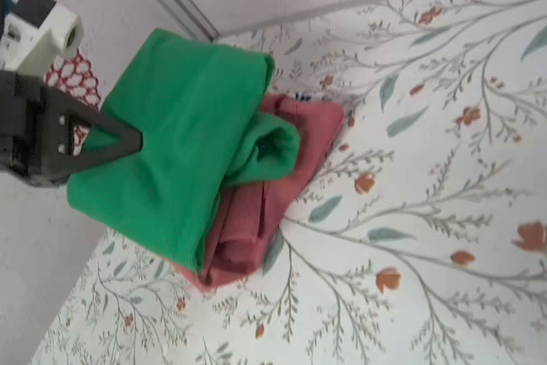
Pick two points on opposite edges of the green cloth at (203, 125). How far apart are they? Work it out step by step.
True size ≈ 16.8 cm
Opposite edges: (138, 244), (245, 50)
Size in the image = √((245 − 138)² + (244 − 50)²) = 222 px
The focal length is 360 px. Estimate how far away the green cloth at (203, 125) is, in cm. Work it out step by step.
Distance from the camera = focal length × true size / size in the image = 360 × 16.8 / 222 = 27.2 cm
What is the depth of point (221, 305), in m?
0.323
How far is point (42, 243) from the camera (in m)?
0.601
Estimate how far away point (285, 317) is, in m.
0.270
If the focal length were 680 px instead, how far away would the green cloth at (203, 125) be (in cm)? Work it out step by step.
Distance from the camera = focal length × true size / size in the image = 680 × 16.8 / 222 = 51.5 cm
